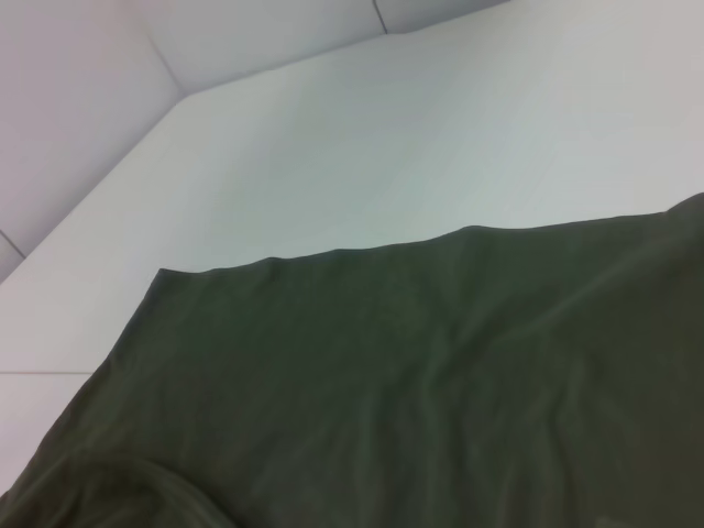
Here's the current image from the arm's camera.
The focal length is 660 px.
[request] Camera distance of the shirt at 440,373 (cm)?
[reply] Roughly 39.7 cm.
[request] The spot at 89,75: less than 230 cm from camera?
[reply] yes
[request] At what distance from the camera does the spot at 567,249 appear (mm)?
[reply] Around 434 mm.
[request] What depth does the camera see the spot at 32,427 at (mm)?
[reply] Around 557 mm.
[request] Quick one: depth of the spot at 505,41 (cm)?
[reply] Looks like 76.1 cm.
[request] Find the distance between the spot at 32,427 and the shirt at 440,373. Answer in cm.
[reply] About 36.3 cm apart.
